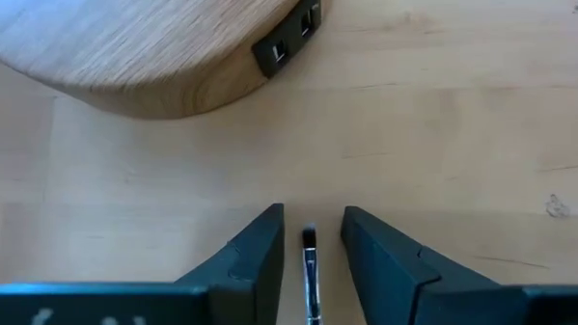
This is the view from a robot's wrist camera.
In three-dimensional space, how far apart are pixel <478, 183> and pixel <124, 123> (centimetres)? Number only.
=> 12.7
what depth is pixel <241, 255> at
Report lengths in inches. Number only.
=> 2.7
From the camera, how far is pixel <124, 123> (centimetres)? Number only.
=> 11.7
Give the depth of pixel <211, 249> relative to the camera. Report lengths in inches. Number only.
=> 4.3
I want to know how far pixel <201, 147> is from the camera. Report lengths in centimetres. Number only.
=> 11.4
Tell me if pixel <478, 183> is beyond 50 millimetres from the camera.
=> yes
